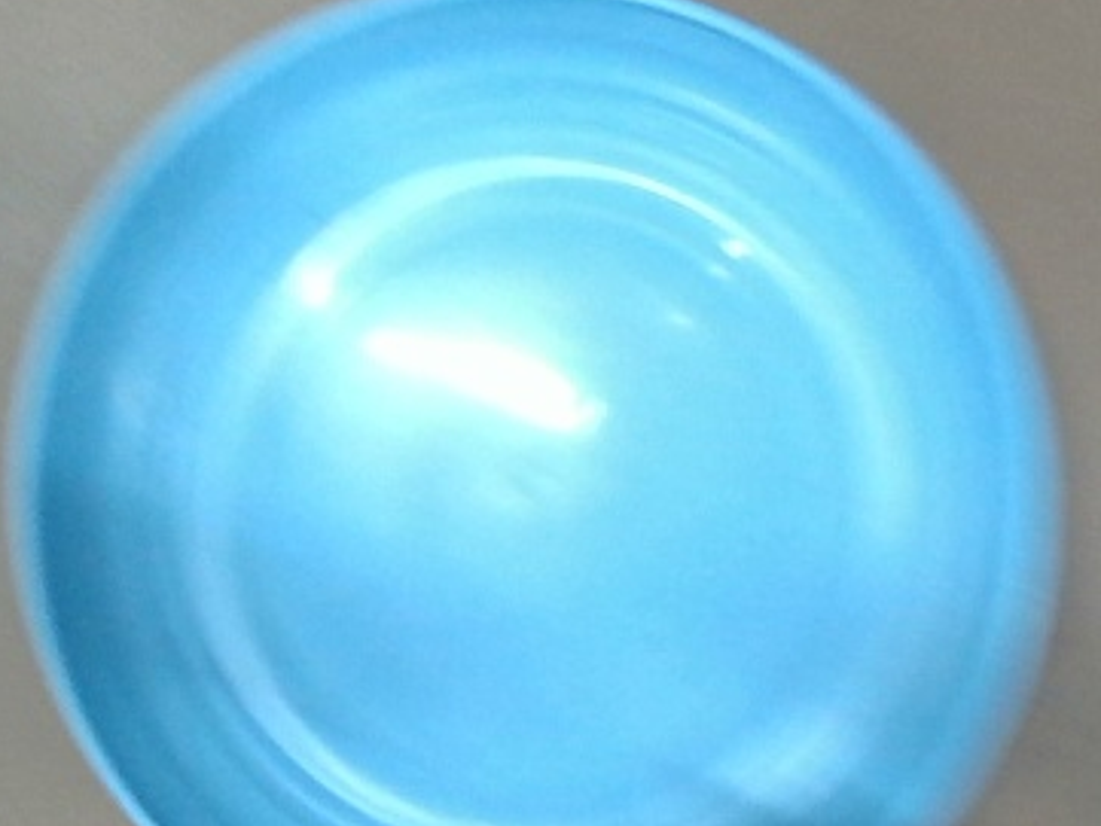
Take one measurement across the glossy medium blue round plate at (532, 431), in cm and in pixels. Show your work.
Actual size ≈ 20.2 cm
Opposite edges: (13, 463), (1053, 463)
Size in the image = 1053 − 13 = 1040 px
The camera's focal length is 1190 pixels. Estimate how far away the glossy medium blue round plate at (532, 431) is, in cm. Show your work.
Depth = focal length × actual size ÷ size in the image = 1190 × 20.2 ÷ 1040 = 23.1 cm
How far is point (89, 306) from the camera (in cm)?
23.5
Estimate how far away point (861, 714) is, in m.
0.234
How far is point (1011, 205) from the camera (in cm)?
24.2
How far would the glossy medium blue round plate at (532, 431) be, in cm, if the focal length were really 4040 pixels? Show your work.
Depth = focal length × actual size ÷ size in the image = 4040 × 20.2 ÷ 1040 = 78.5 cm
